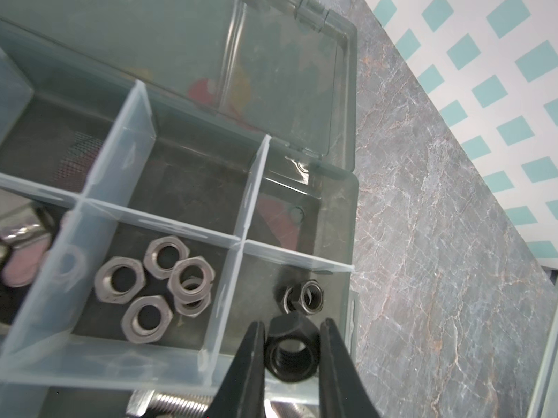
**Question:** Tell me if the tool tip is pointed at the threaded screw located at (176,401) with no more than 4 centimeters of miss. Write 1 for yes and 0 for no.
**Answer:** 0

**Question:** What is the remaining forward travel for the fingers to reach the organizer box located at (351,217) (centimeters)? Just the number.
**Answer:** 8.3

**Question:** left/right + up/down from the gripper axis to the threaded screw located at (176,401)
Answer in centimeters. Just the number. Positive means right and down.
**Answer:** (-6.2, 6.2)

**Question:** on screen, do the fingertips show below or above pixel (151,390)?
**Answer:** above

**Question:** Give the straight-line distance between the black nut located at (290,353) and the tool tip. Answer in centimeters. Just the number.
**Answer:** 0.9

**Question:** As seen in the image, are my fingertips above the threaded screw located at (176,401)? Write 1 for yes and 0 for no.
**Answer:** 1

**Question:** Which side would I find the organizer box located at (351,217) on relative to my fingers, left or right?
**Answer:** right

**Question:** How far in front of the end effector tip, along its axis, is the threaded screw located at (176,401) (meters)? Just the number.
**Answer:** 0.008

